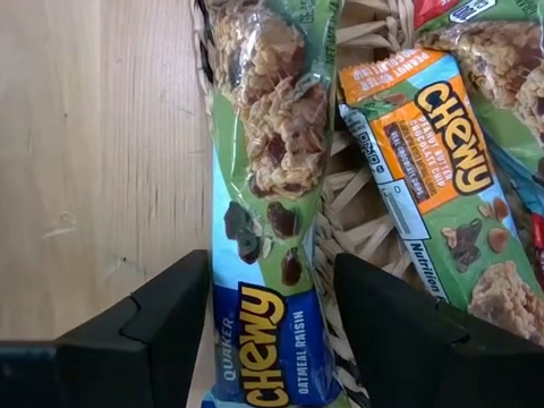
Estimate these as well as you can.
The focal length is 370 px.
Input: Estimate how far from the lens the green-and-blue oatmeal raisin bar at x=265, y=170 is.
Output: Looks like 8.9 cm.
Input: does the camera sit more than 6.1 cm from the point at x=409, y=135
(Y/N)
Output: Y
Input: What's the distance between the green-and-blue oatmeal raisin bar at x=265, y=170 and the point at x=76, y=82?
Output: Somewhere around 5.8 cm.
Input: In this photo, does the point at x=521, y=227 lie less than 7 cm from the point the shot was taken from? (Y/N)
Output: N
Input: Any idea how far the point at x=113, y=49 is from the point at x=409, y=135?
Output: roughly 8.7 cm
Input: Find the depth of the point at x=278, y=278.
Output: Its depth is about 9.2 cm.
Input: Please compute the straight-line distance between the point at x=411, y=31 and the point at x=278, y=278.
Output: 8.8 cm
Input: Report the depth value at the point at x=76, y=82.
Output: Close to 9.6 cm.
